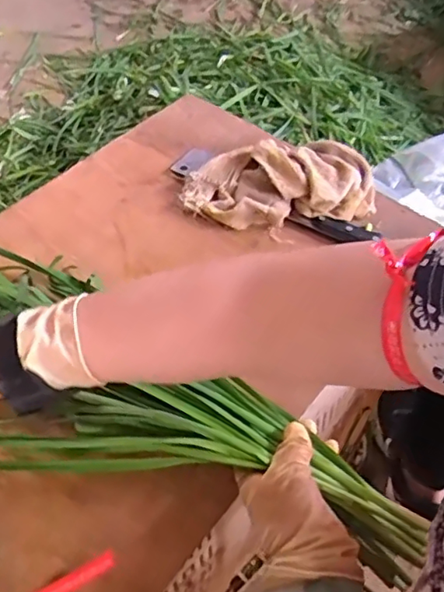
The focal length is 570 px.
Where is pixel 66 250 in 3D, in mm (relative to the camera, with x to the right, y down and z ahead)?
(-171, -50, 616)

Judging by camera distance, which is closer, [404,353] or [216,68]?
[404,353]

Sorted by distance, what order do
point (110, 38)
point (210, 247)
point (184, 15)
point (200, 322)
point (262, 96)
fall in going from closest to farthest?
point (200, 322), point (210, 247), point (262, 96), point (110, 38), point (184, 15)

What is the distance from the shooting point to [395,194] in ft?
3.31

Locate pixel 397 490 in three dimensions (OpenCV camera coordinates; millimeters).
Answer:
(249, 276, 821)

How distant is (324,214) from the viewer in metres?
0.67

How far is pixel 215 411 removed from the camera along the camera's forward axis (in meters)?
0.47

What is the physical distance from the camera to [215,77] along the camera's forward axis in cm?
133.5

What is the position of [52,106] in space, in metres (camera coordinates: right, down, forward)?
(-0.440, -0.490, 1.458)

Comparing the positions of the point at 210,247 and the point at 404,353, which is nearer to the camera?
the point at 404,353

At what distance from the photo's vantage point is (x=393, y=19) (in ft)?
7.26

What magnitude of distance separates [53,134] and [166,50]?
591 mm

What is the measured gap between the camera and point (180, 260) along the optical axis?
24.67 inches

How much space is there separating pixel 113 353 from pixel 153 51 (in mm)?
1585

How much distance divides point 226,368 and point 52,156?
3.254ft

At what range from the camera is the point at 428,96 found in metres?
1.73

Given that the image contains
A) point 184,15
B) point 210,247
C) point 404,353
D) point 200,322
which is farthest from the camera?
point 184,15

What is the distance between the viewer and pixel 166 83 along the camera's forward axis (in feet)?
4.07

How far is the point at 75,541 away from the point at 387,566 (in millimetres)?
240

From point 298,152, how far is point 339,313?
40.3 centimetres

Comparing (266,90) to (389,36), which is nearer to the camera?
(266,90)

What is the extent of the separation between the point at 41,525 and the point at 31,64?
1538mm

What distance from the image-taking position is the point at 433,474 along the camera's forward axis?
2.535 feet
